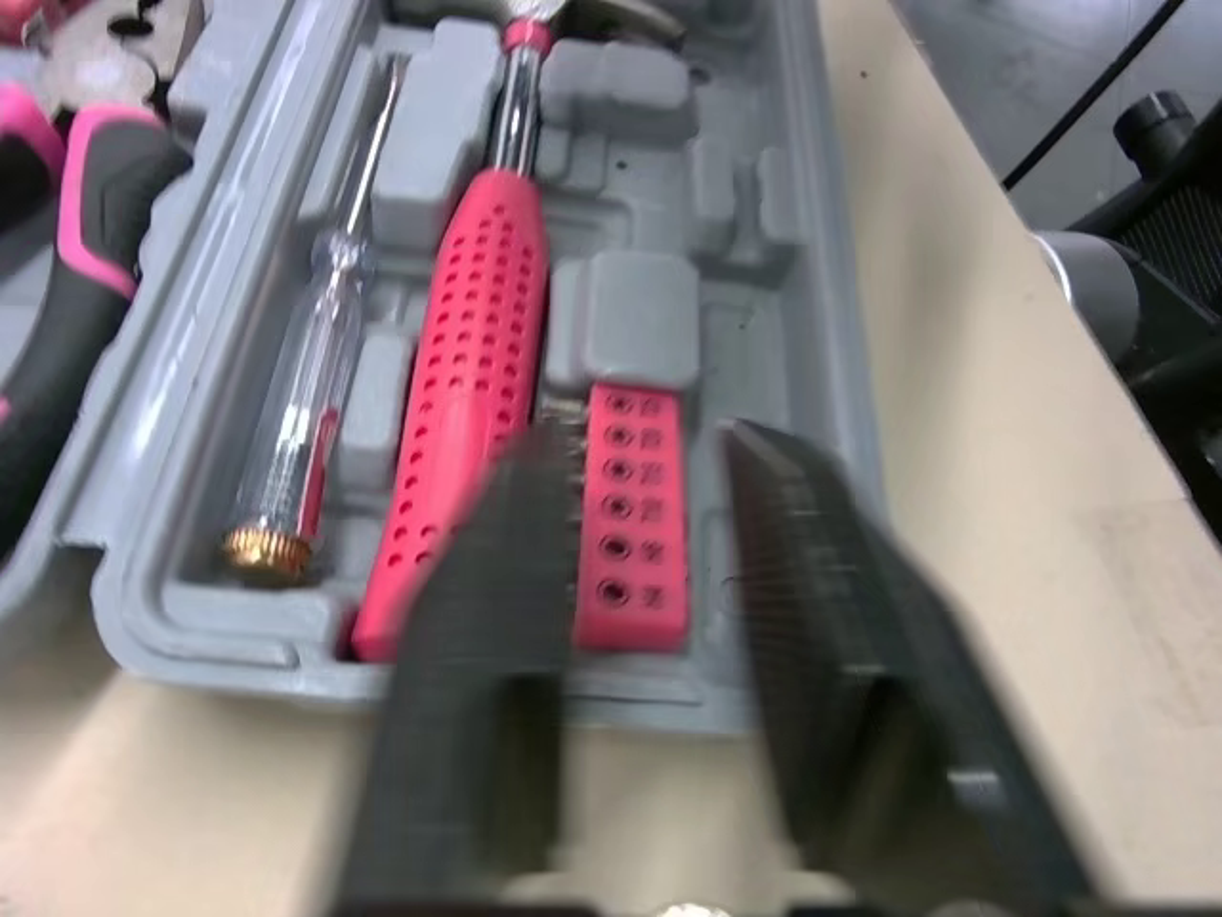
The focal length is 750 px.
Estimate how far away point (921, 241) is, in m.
0.208
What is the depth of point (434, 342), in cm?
13.3
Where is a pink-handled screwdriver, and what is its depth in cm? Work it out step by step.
Pixel: (478, 354)
Endpoints: (424, 321), (538, 347)
Size in the image = √((538 − 424)² + (347 − 321)²) = 117 px
True size ≈ 2.1 cm
Depth = focal length × true size ÷ size in the image = 750 × 2.1 ÷ 117 = 13.5 cm
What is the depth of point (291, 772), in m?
0.115
